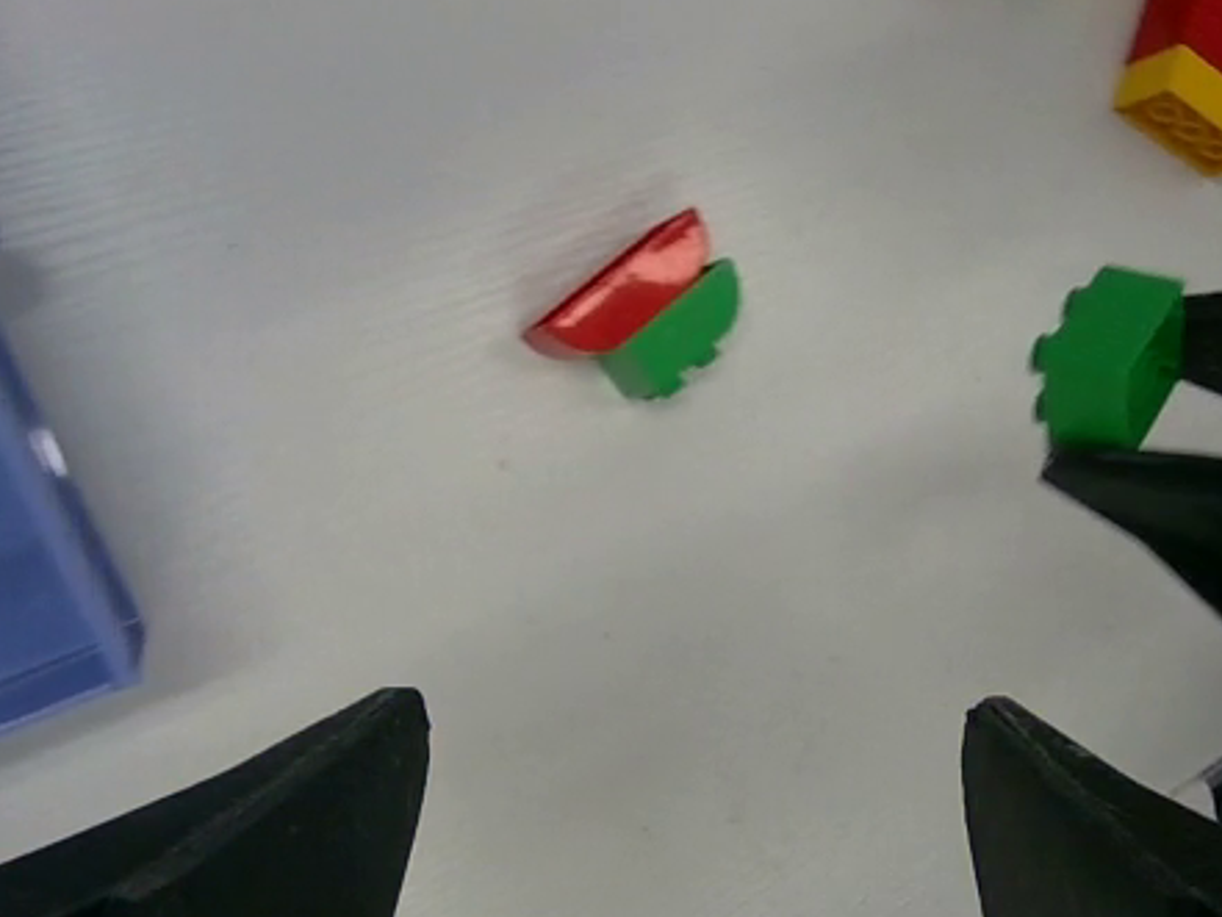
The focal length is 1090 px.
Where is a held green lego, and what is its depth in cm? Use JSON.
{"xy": [1112, 355], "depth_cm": 22.3}
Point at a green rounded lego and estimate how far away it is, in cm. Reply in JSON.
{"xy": [674, 333], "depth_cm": 34.1}
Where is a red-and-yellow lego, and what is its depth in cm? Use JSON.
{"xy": [1209, 65], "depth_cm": 42.5}
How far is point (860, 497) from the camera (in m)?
0.41
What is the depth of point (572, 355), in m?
0.34
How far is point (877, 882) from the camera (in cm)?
43.7
